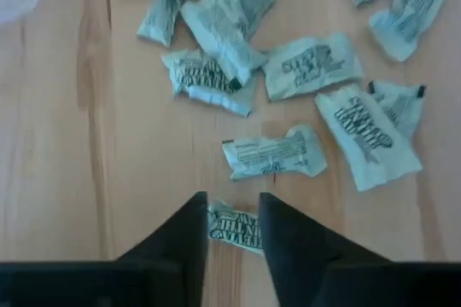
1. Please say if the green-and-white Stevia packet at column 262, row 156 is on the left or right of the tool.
right
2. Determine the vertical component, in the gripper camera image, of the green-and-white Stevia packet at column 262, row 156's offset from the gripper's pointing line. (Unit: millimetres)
up 3
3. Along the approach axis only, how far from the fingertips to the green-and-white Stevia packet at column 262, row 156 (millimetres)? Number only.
48
